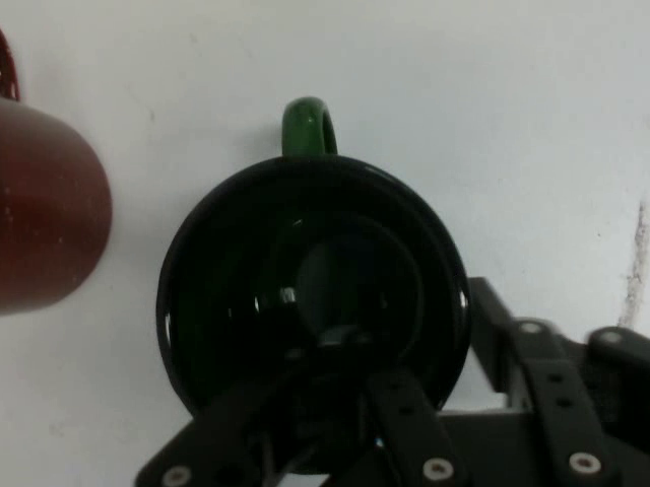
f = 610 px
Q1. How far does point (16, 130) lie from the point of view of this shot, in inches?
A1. I'd estimate 8.0 inches.

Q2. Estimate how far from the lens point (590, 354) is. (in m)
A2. I'd say 0.144 metres.

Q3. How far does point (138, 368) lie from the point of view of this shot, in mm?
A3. Approximately 257 millimetres.

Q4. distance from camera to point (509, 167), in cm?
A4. Close to 24.1 centimetres.

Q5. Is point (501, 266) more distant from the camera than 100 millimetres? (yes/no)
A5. yes

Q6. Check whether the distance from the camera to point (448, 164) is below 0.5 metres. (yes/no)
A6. yes

